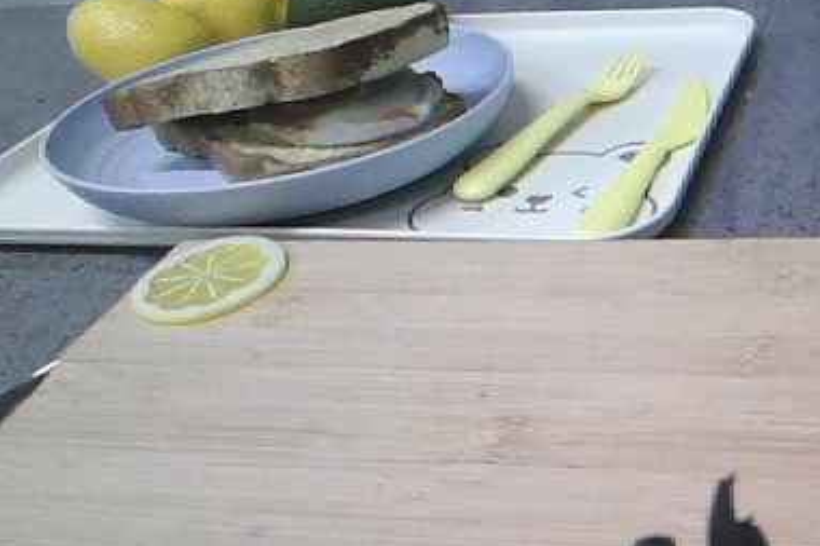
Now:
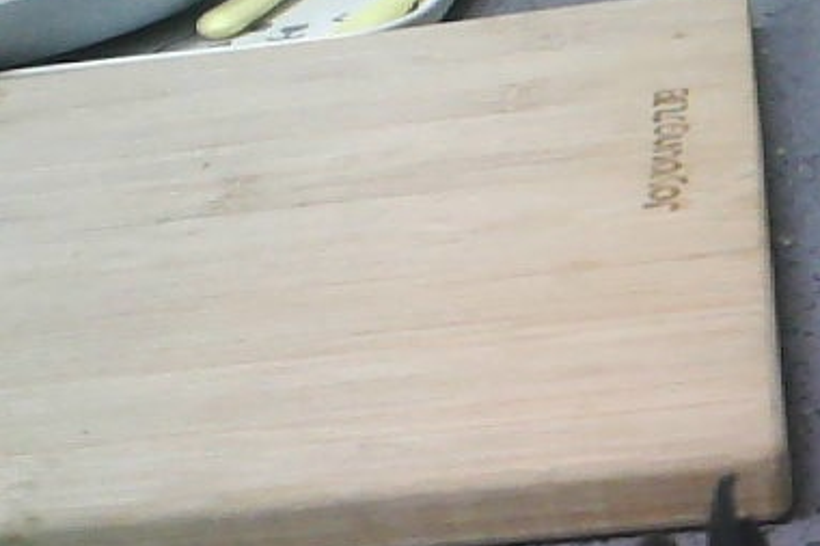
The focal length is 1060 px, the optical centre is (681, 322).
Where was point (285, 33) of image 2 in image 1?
[531, 204]
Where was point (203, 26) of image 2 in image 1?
[460, 190]
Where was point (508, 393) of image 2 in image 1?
out of view
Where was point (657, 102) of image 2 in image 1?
out of view
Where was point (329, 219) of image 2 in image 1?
[595, 490]
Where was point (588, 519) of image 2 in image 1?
out of view
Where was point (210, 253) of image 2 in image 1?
[495, 514]
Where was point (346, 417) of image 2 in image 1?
out of view
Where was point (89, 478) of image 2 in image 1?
out of view
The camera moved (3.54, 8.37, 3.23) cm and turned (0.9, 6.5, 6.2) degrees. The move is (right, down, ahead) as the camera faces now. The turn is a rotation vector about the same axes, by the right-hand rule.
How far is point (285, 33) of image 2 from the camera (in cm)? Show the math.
In image 1: (531, 204)
Lens distortion: small
With the camera's turn undone = (531, 204) rotated by (-0.9, -6.5, -6.2) degrees = (395, 242)
Disparity in y = 242 - 33 = 209 px
Pixels from centre = 242 - 322 = -80 px
Depth = (focal length * move down - pixels from centre * move ahead) / disparity = (1060 * 8.37 - (-80) * 3.23) / 209 = (8872.2 - (-258.4)) / 209 = 9130.6 / 209 = 43.7 cm
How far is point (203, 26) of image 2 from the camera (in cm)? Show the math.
In image 1: (460, 190)
Lens distortion: small
With the camera's turn undone = (460, 190) rotated by (-0.9, -6.5, -6.2) degrees = (319, 235)
Disparity in y = 235 - 26 = 209 px
Pixels from centre = 235 - 322 = -87 px
Depth = (focal length * move down - pixels from centre * move ahead) / disparity = (1060 * 8.37 - (-87) * 3.23) / 209 = (8872.2 - (-281.01)) / 209 = 9153.21 / 209 = 43.8 cm
